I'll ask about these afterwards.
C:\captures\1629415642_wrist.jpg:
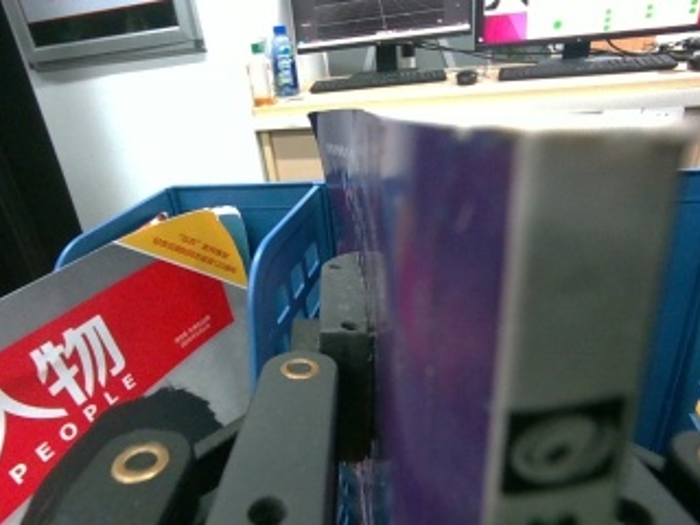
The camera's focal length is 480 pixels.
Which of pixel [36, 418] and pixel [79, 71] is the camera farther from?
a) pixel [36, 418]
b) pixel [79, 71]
b)

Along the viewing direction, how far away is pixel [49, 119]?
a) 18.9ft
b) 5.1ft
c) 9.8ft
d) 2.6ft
b)

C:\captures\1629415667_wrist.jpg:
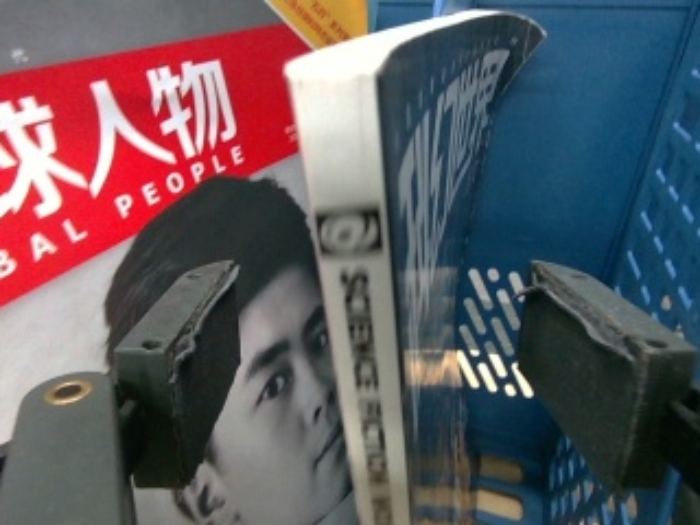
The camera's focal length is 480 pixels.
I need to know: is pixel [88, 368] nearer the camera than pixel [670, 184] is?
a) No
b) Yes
b)

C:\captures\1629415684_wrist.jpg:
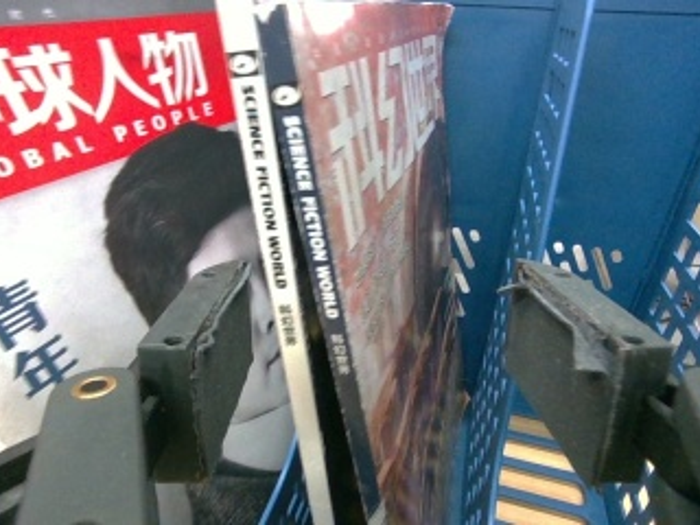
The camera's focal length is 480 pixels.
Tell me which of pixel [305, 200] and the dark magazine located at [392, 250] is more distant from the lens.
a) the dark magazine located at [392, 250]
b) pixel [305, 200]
a)

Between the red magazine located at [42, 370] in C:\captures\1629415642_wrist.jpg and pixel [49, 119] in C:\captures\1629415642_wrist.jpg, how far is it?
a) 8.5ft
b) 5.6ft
b)

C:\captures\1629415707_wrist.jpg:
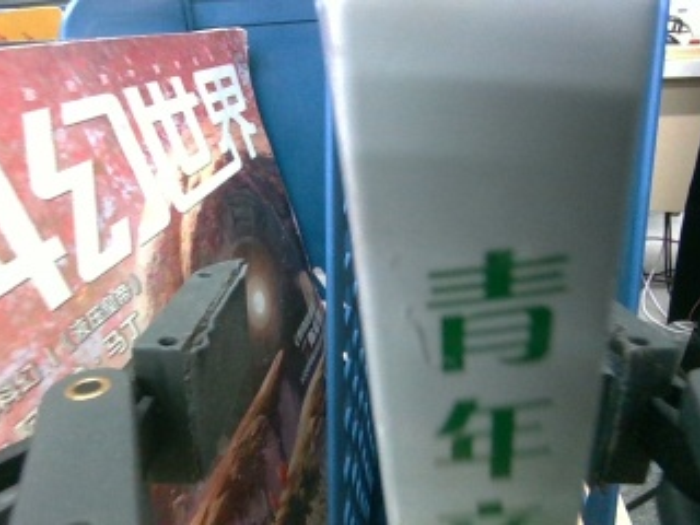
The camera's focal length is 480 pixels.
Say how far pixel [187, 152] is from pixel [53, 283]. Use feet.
0.2ft

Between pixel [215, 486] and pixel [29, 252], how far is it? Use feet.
0.3ft

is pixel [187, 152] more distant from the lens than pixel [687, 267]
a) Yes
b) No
b)

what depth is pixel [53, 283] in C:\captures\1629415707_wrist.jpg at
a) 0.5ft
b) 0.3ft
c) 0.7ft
b)

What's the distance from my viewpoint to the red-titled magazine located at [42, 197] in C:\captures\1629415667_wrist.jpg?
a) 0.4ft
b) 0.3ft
a)

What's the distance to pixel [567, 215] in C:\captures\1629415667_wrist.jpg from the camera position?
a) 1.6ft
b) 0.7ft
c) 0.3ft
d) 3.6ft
b)

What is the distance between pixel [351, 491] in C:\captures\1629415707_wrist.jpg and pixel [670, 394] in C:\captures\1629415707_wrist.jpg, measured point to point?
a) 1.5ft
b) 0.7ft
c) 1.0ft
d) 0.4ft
d)

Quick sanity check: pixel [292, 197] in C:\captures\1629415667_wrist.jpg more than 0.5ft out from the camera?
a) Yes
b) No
a)

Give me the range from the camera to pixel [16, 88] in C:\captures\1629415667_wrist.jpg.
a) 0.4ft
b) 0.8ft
a)

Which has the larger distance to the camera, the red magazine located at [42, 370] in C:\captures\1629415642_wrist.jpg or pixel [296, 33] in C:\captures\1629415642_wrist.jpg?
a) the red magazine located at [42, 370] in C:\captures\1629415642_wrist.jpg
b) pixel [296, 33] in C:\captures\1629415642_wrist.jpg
b)

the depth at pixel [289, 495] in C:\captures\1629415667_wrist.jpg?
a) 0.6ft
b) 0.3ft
a)

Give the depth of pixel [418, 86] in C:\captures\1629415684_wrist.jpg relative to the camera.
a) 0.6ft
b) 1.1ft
a)

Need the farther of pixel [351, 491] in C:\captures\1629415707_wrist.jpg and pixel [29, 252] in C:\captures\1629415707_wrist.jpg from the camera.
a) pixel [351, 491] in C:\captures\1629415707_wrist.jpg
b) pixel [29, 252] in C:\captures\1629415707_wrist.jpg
a)

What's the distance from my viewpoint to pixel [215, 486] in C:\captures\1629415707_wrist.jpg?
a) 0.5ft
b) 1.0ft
a)

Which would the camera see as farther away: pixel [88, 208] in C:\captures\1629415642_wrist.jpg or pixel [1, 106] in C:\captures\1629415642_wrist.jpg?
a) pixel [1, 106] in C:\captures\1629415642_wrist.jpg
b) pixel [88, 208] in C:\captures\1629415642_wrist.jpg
b)

